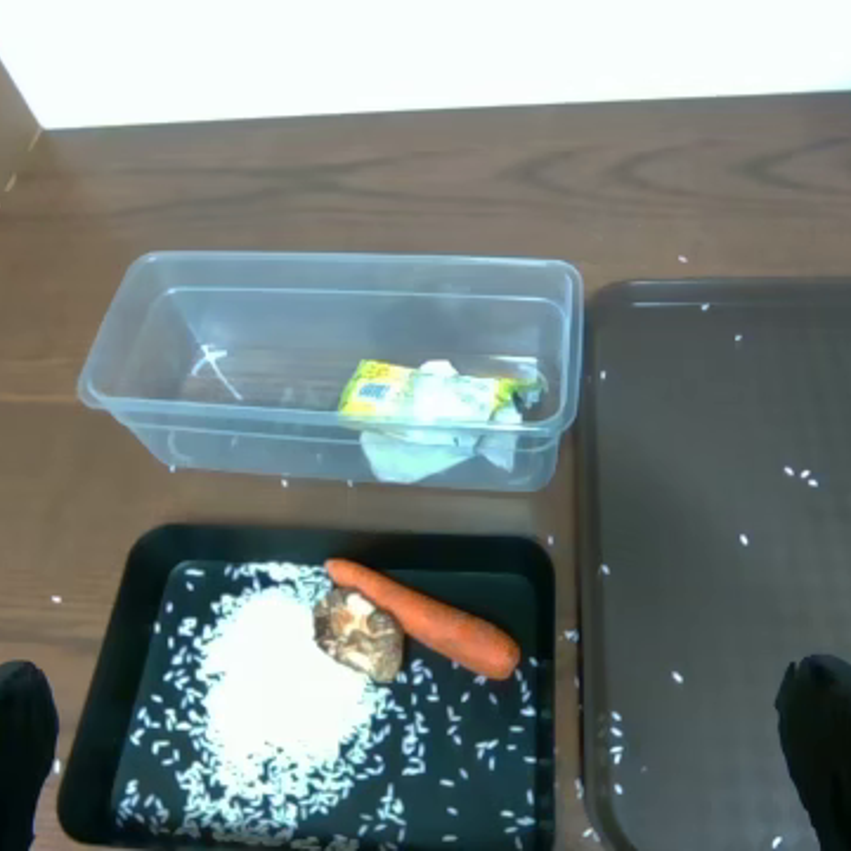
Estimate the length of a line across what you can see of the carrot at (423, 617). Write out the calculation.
Actual size ≈ 13.2 cm
Endpoints: (328, 570), (516, 664)
Size in pixels = sqrt((516 - 328)^2 + (664 - 570)^2) = 210 px
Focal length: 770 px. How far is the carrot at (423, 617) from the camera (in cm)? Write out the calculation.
Distance = focal length * actual size / size in pixels = 770 * 13.2 / 210 = 48.4 cm
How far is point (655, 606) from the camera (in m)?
0.470
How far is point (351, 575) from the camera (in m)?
0.487
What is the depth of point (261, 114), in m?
0.789
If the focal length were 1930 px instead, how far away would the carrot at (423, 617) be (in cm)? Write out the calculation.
Distance = focal length * actual size / size in pixels = 1930 * 13.2 / 210 = 121.3 cm
